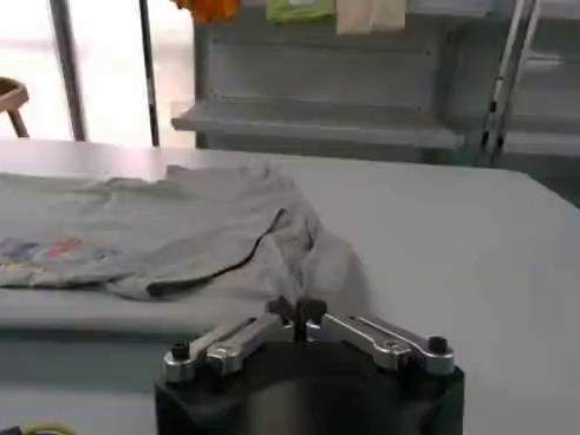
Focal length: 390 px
What is the depth value of the point at (565, 240)? Round it.
Answer: 0.44 meters
What is the depth value of the point at (330, 77)? Round it.
Answer: 1.49 meters
What is the depth value of the point at (551, 306)? Round it.
Answer: 0.32 meters
What is the depth value of the point at (243, 49)? Round it.
Answer: 1.48 meters
What is the depth value of the point at (560, 65)? Round it.
Answer: 1.42 meters
